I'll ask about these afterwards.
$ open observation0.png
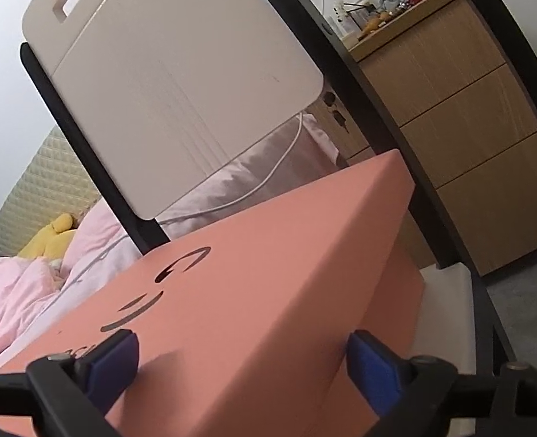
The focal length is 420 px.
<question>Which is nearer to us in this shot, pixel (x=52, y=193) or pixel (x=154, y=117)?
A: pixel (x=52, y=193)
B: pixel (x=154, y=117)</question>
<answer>B: pixel (x=154, y=117)</answer>
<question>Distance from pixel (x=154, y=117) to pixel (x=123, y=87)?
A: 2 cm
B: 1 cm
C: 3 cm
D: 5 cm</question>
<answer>D: 5 cm</answer>
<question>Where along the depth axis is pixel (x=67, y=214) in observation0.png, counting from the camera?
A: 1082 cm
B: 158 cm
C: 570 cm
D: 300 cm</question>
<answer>B: 158 cm</answer>
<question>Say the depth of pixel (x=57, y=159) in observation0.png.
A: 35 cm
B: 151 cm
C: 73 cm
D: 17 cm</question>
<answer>B: 151 cm</answer>
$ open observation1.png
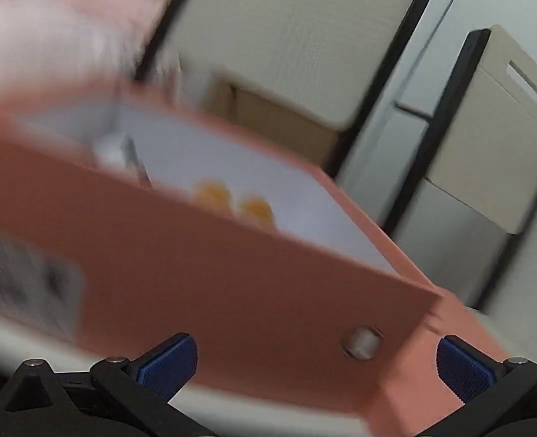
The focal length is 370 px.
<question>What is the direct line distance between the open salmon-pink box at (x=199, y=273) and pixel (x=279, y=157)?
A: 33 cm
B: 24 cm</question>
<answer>A: 33 cm</answer>
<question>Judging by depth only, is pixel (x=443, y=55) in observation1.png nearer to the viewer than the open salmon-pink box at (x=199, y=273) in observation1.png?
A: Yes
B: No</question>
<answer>B: No</answer>
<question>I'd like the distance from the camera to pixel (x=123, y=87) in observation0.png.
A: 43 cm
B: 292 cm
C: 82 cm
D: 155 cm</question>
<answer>A: 43 cm</answer>
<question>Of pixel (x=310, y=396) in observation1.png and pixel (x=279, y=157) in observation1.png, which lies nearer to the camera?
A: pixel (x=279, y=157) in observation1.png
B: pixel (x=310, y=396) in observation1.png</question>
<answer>B: pixel (x=310, y=396) in observation1.png</answer>
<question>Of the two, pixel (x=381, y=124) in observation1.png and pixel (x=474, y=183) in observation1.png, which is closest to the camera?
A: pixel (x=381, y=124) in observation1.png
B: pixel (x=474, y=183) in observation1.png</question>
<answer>B: pixel (x=474, y=183) in observation1.png</answer>
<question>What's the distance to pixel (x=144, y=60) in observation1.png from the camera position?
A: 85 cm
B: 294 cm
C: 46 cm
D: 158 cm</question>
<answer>C: 46 cm</answer>
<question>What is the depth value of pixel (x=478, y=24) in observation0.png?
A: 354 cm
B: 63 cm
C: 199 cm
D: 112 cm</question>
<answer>B: 63 cm</answer>
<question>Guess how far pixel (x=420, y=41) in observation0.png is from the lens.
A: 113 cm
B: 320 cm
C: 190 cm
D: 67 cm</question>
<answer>D: 67 cm</answer>
